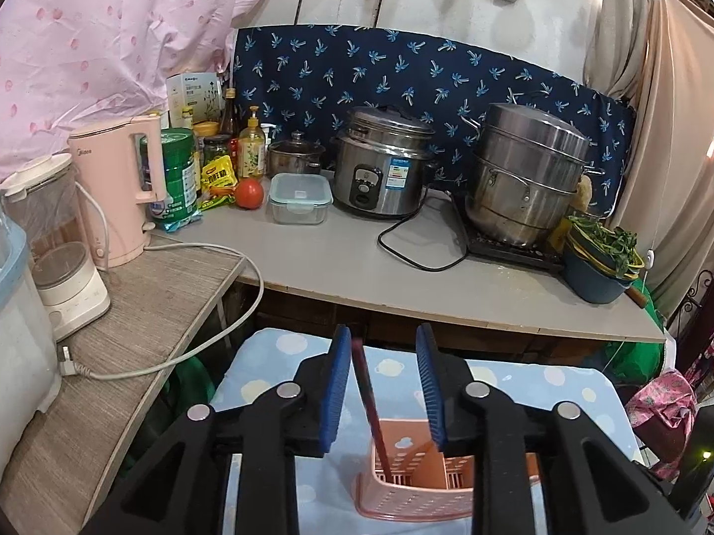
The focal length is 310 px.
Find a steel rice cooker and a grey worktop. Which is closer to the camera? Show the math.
Steel rice cooker: pixel (382, 169), depth ≈ 69.7 cm
Grey worktop: pixel (361, 268), depth ≈ 58.8 cm
Compare the depths: 58.8 < 69.7
Closer: grey worktop
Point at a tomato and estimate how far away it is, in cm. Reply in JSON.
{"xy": [248, 193], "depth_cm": 68.6}
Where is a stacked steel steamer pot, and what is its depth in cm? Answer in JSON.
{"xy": [525, 174], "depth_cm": 60.5}
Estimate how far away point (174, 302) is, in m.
0.37
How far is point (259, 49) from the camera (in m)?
0.80
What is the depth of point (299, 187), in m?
0.71
